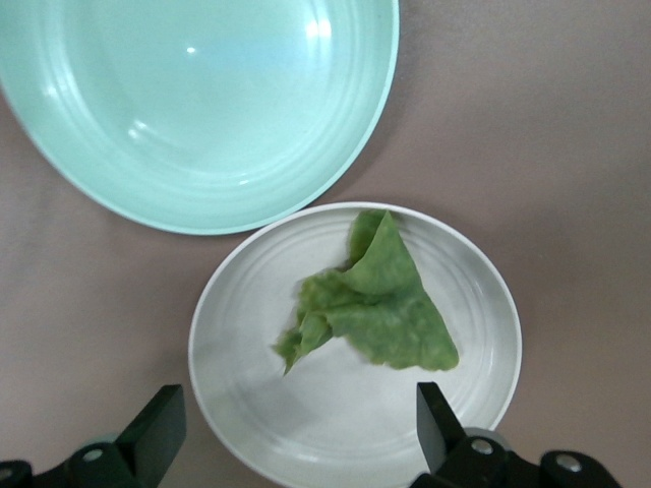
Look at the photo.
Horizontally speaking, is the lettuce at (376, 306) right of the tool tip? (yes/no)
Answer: yes
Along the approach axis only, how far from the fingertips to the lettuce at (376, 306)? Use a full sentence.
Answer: Only counting the approach direction, the lettuce at (376, 306) is forward of the fingertip plane by 6.1cm.
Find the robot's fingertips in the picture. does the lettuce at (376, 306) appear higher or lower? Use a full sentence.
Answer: The lettuce at (376, 306) is higher in the picture.
